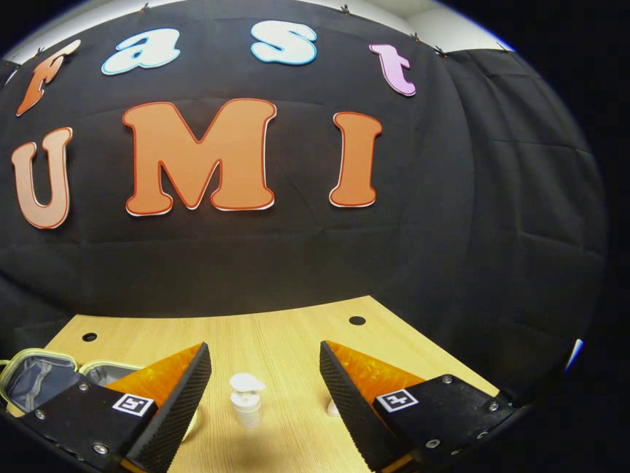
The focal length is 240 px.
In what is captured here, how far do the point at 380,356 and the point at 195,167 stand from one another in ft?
2.255

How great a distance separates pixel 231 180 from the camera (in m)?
0.495

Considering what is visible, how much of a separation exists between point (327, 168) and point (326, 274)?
0.356 metres

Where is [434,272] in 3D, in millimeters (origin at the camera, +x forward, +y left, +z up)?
(831, -483, -150)

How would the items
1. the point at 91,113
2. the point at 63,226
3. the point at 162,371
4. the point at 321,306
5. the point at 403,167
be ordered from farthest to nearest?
1. the point at 321,306
2. the point at 403,167
3. the point at 63,226
4. the point at 91,113
5. the point at 162,371

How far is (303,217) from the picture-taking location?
0.611m

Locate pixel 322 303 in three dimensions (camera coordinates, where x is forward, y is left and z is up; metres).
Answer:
(0.773, -0.034, -0.255)

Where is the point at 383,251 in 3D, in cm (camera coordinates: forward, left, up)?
(78.3, -23.7, -5.5)

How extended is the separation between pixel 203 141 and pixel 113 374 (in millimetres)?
625

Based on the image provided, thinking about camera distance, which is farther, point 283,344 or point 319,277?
point 319,277

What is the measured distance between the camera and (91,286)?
0.426 meters

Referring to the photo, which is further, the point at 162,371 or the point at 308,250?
the point at 308,250

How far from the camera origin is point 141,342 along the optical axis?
0.449 metres

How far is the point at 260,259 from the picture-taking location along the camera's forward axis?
61.1cm

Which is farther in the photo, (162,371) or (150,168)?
(150,168)

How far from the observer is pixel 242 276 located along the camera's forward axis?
0.612 m

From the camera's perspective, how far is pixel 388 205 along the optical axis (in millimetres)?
717

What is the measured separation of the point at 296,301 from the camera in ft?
2.373

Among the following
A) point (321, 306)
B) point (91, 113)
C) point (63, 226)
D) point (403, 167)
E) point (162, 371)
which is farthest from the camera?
point (321, 306)

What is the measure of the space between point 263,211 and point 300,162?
166 millimetres

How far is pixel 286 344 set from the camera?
1.842 feet

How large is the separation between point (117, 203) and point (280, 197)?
1.326ft

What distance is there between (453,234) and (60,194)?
1.229 m
